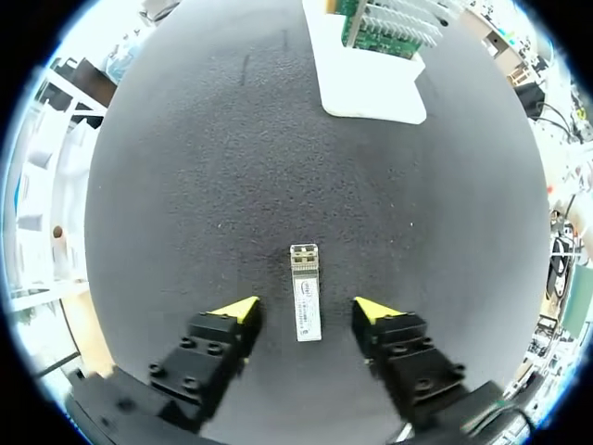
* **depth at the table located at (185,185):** 11 centimetres.
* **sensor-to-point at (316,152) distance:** 11 centimetres.
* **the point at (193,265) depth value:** 11 centimetres.
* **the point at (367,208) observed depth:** 11 centimetres.
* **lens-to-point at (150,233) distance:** 10 centimetres.
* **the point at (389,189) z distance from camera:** 11 centimetres.
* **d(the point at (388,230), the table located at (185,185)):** 13 centimetres.
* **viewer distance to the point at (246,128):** 11 centimetres.
